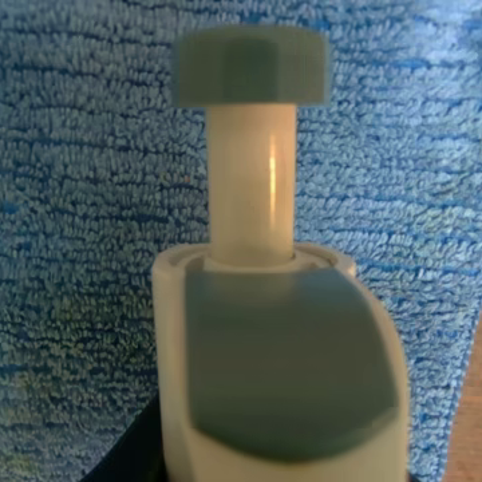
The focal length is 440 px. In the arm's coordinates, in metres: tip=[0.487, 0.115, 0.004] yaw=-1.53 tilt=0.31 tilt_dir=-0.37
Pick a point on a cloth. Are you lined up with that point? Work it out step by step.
Cloth: at (12, 181)
Going straight down, the gripper lands at: (233, 384)
Offset right in the picture: about -0.046 m
Offset up in the picture: about 0.049 m
Picture right, in the arm's axes = (cos(yaw), sin(yaw)) = (cos(-1.53), sin(-1.53)) = (0.041, -0.999)
Picture up, in the arm's axes = (-sin(yaw), cos(yaw)) = (0.999, 0.041)
Move = offset right * picture right + offset up * picture up = -0.046 * (0.041, -0.999) + 0.049 * (0.999, 0.041) = (0.047, 0.048) m
Goal = tip + move = (0.487, 0.115) + (0.047, 0.048) = (0.534, 0.163) m
Length of the move = sqrt(0.047^2 + 0.048^2) = 0.067 m
Lined up (within 0.02 m)? 0.067 >= 0.02, so no
